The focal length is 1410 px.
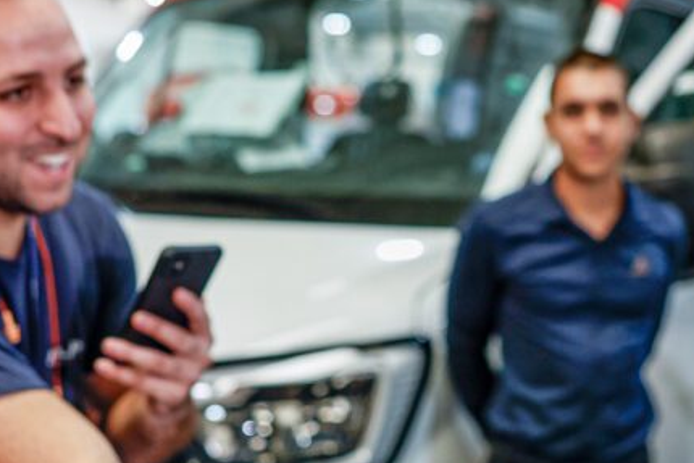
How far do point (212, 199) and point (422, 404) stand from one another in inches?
35.2

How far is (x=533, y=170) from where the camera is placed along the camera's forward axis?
352cm

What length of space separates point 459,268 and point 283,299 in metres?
0.41

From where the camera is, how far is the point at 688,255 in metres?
3.73

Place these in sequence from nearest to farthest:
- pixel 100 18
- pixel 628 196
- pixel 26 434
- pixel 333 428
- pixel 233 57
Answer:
1. pixel 26 434
2. pixel 333 428
3. pixel 628 196
4. pixel 233 57
5. pixel 100 18

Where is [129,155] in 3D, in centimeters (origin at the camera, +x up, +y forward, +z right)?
(21, 401, -59)

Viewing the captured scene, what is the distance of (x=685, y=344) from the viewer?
372 cm

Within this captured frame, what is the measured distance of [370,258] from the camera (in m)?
3.29

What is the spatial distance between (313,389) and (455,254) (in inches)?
22.2

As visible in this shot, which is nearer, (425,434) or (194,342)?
(194,342)

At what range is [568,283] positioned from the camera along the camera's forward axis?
318 cm

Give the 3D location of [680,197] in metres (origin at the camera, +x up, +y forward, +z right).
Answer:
(0.09, 3.65, 0.88)

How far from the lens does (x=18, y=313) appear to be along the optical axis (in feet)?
6.85

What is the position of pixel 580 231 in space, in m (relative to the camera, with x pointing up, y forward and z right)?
(0.00, 3.22, 0.54)

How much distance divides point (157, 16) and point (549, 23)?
4.38 feet

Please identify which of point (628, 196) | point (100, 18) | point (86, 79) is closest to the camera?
point (86, 79)

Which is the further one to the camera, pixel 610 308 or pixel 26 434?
pixel 610 308

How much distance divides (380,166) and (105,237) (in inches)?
54.9

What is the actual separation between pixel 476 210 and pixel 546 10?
0.89 meters

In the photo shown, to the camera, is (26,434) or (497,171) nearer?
(26,434)

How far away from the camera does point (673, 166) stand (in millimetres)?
3647

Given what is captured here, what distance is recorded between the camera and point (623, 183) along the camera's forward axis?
3.37 metres

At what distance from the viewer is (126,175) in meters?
3.93
